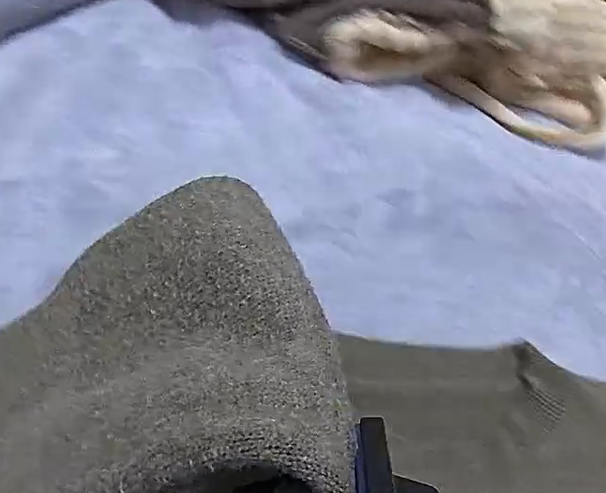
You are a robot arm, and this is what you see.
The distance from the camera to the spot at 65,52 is 435mm.
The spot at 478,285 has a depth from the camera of 346mm.
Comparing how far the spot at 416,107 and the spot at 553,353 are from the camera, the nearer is the spot at 553,353.
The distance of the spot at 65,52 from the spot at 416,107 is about 292mm.
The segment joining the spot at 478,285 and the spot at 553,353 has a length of 63mm.
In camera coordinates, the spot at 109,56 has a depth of 438mm.
